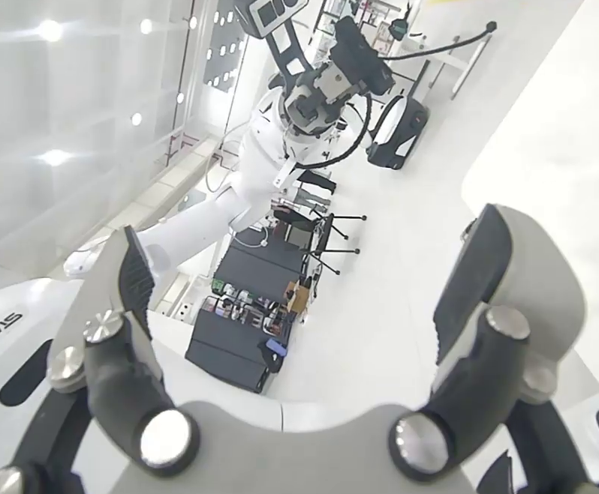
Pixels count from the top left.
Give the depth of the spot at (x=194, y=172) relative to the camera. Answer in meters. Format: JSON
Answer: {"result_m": 7.85}
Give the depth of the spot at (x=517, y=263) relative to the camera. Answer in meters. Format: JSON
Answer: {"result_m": 0.08}
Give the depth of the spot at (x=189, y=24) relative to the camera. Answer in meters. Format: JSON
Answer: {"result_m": 6.74}
